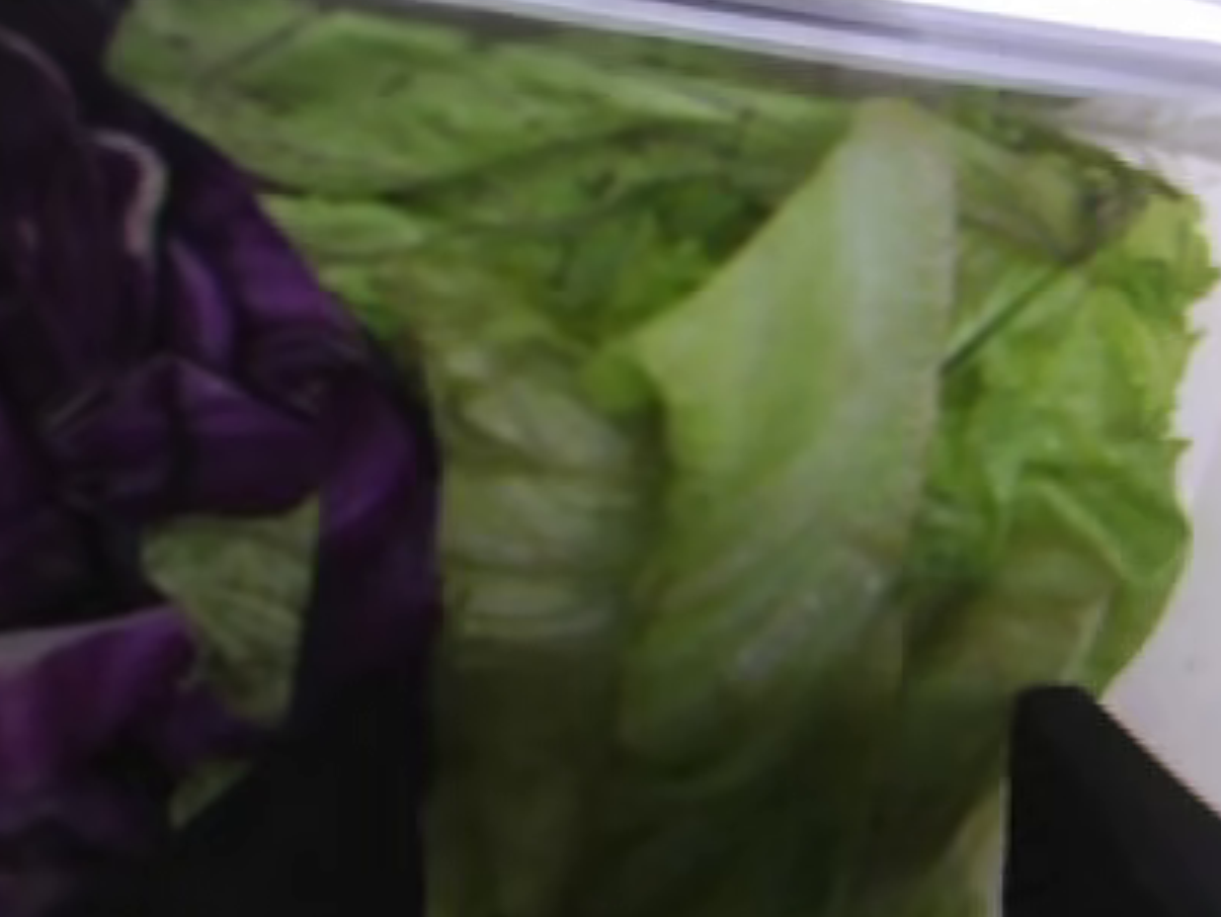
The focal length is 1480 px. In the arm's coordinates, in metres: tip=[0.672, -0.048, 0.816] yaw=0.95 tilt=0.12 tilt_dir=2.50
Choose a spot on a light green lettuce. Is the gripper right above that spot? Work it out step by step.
Light green lettuce: at (769, 472)
Going straight down, the gripper lands at: (713, 792)
Error right in the picture ~ 0.003 m
Error up in the picture ~ 0.028 m
Picture right, in the arm's axes = (cos(yaw), sin(yaw)) = (cos(0.95), sin(0.95)) = (0.582, 0.813)
Picture up, in the arm's axes = (-sin(yaw), cos(yaw)) = (-0.813, 0.582)
Move = error right * picture right + error up * picture up = 0.003 * (0.582, 0.813) + 0.028 * (-0.813, 0.582) = (-0.021, 0.019) m
New position = tip + move = (0.672, -0.048) + (-0.021, 0.019) = (0.651, -0.029) m
Length of the move = sqrt((-0.021)**2 + 0.019**2) = 0.028 m
Lined up (within 0.02 m)? 0.028 >= 0.02, so no
